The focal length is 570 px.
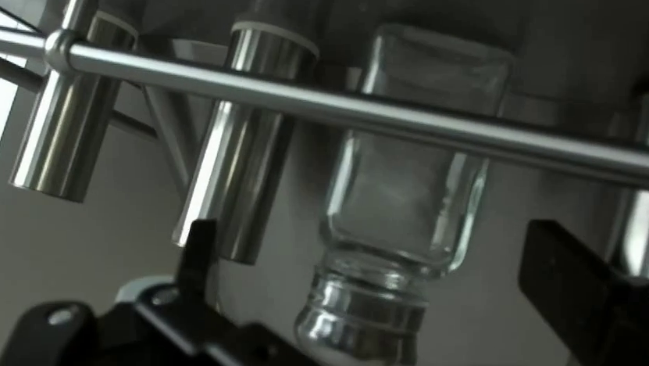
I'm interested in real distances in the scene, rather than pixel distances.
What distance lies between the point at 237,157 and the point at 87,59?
0.057m

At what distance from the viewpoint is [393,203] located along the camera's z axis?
16.4 centimetres

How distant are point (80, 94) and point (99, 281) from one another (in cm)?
29.6

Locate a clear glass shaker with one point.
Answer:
(407, 197)

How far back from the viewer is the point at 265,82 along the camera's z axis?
0.508 ft

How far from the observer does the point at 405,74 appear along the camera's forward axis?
16.1cm

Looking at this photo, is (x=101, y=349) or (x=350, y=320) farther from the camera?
(x=350, y=320)

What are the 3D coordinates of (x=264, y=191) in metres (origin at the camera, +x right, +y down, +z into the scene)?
(-0.020, 0.003, 0.189)

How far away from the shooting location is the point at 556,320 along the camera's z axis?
0.494ft

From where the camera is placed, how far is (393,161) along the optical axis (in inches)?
6.50

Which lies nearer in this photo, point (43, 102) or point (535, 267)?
point (535, 267)

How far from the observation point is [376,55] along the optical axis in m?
0.162

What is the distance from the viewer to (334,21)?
173 mm

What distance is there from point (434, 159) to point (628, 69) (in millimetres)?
53

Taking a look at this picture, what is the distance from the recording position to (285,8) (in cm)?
17.3

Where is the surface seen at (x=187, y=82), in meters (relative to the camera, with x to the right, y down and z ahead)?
(-0.040, -0.029, 0.163)

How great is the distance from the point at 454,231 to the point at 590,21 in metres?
0.063

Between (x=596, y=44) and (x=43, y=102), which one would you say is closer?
(x=596, y=44)
